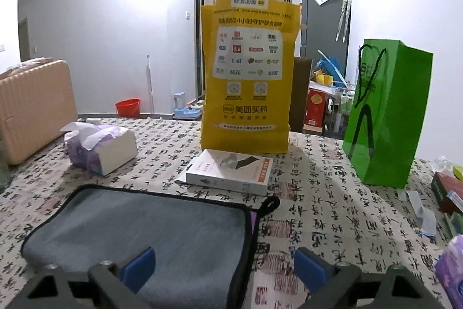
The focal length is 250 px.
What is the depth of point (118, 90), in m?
2.80
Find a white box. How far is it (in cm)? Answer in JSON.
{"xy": [220, 169], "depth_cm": 40.3}
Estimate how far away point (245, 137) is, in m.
0.47
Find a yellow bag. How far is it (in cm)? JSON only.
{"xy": [250, 35], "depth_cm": 34.1}
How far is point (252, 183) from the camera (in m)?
0.37
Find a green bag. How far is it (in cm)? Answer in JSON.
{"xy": [384, 128], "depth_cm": 34.8}
